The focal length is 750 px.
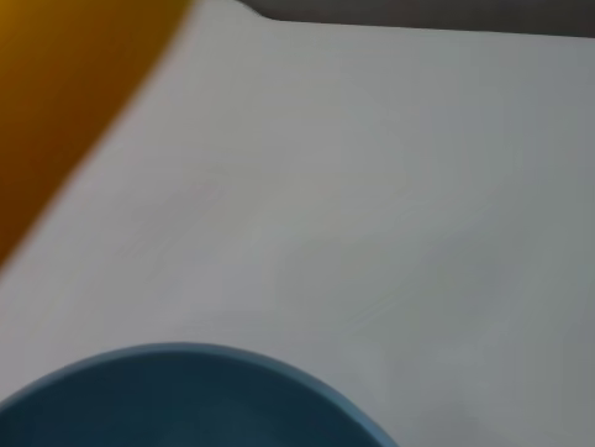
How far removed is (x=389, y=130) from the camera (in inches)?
16.11

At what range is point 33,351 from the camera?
13.96 inches

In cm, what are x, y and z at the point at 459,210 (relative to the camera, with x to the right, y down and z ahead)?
(7.7, -0.6, 35.8)

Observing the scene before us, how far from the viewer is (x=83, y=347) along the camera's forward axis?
0.349 metres

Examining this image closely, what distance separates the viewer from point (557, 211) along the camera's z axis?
0.345 m

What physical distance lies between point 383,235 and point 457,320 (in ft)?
0.199

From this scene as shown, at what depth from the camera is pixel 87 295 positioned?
0.373 meters

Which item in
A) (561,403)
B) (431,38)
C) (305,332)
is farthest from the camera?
(431,38)

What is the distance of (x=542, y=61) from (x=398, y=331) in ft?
0.629

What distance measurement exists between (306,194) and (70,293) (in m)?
0.131

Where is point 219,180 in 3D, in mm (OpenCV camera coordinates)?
(-43, -24, 412)

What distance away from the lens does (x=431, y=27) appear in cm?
52.0

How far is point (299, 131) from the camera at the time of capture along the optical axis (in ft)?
1.396

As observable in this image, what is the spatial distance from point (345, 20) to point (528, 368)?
322 millimetres

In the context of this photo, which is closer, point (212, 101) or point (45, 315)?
point (45, 315)

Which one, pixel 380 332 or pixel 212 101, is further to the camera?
pixel 212 101

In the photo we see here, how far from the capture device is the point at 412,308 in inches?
12.76

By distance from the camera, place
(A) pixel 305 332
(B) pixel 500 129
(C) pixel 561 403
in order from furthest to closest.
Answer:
(B) pixel 500 129 → (A) pixel 305 332 → (C) pixel 561 403

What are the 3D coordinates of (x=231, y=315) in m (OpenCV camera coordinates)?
(-0.031, 0.043, 0.343)

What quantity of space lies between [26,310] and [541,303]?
24.6 centimetres

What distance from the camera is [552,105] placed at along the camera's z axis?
39.4 cm

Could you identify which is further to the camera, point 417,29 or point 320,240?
point 417,29

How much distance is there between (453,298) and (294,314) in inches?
2.76
